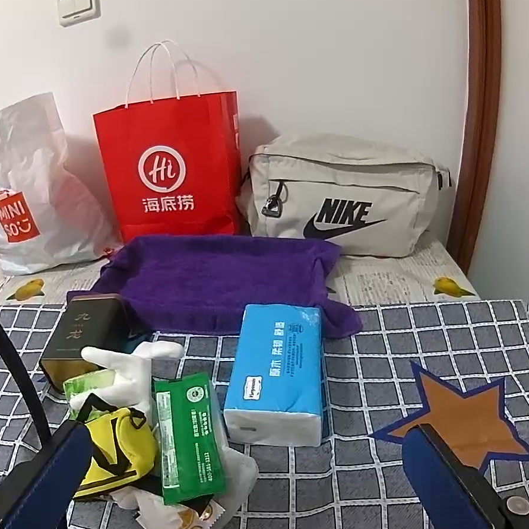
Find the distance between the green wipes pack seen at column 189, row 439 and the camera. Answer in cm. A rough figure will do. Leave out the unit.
31

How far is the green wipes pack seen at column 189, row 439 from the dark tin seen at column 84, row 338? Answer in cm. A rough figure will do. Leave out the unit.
18

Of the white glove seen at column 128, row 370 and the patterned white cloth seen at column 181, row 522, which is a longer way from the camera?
white glove

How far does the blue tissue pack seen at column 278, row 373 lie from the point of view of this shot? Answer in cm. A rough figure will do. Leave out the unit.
34

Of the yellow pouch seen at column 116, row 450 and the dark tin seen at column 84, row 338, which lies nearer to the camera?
yellow pouch

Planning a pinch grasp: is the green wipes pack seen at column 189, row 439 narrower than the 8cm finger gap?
yes

